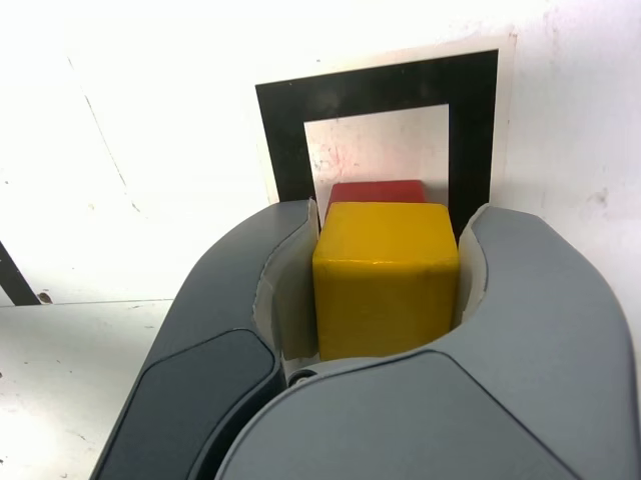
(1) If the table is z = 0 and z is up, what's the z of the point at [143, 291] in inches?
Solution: approx. 0.0 in
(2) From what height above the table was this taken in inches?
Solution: approx. 6.8 in
